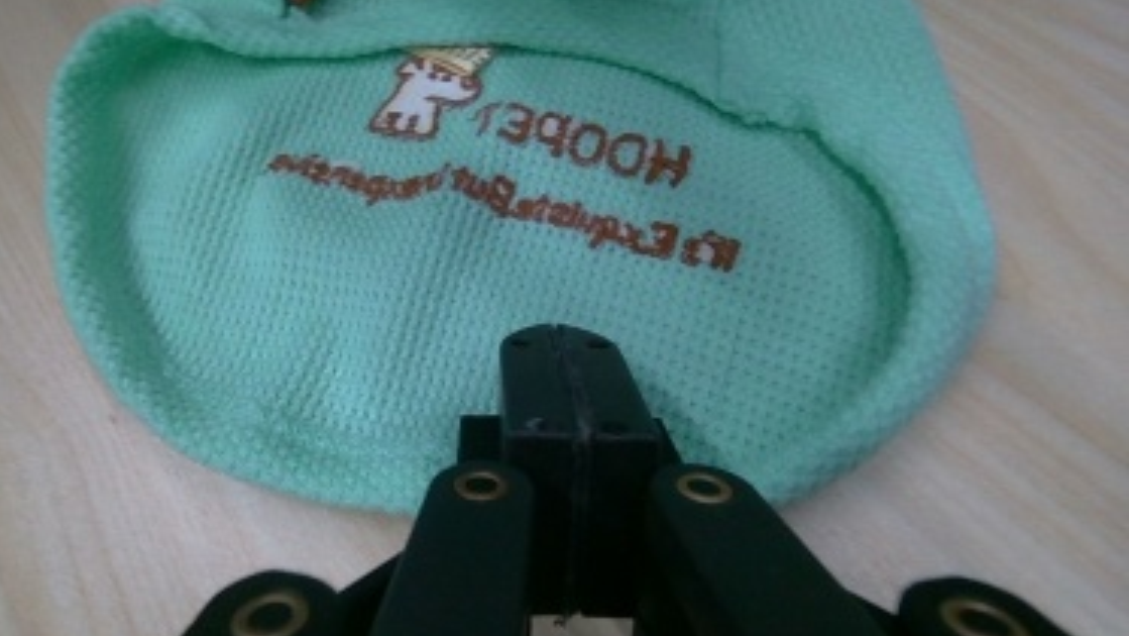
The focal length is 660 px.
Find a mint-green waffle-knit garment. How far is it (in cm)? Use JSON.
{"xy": [685, 186], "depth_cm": 12.7}
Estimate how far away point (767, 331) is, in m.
0.12
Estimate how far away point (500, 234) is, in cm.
12.6
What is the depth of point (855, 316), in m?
0.12
